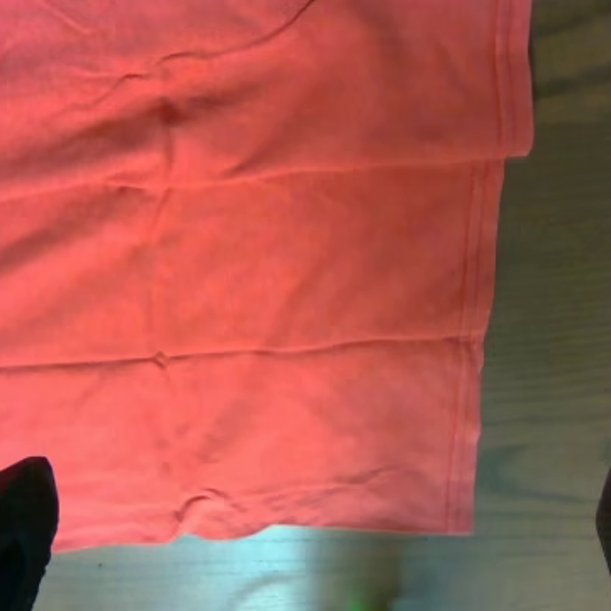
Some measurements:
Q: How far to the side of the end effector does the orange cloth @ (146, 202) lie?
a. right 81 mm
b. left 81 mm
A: b
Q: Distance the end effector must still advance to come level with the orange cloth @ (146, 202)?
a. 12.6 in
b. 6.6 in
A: b
